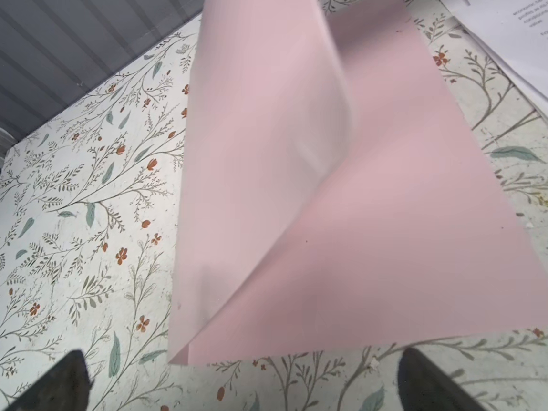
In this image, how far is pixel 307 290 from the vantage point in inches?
9.39

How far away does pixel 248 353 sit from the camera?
0.238 metres

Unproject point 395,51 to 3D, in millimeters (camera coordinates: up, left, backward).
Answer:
(133, -109, -299)

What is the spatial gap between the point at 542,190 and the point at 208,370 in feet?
0.811

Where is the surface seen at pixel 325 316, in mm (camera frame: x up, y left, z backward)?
(-70, -33, -228)

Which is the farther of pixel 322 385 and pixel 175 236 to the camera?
pixel 175 236

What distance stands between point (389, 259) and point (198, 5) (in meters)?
0.490

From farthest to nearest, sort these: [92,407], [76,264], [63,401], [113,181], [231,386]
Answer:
[113,181], [76,264], [92,407], [231,386], [63,401]

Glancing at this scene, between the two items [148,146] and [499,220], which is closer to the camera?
[499,220]

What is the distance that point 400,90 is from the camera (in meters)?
0.279

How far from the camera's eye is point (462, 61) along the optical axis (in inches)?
10.60

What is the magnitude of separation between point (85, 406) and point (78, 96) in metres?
0.625

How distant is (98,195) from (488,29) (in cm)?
42.8

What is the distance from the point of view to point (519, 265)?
0.202 m

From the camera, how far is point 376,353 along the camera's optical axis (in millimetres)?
211

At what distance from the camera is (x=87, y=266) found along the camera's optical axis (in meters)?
0.341

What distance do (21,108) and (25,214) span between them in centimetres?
24.6

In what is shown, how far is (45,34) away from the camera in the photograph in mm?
471

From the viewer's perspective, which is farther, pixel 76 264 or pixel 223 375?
pixel 76 264

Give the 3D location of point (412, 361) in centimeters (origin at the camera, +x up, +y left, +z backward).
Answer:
(-3.9, -3.7, -9.4)

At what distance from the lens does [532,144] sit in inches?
8.89

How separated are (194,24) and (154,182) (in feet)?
0.855

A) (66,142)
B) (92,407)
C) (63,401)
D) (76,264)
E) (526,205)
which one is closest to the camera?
(63,401)
